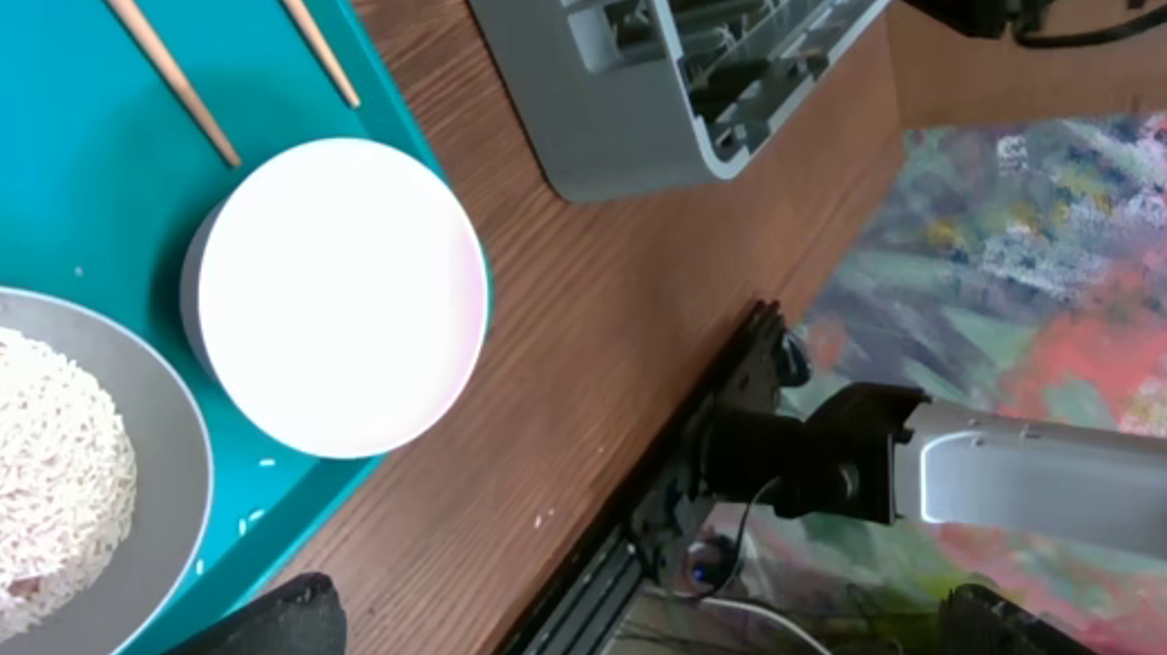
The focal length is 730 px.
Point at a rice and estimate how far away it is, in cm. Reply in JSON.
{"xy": [27, 443], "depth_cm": 22.3}
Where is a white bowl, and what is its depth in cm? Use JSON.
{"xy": [336, 267], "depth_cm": 30.1}
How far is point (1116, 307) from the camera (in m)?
0.91
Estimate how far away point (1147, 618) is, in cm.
110.5
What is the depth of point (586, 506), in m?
0.47
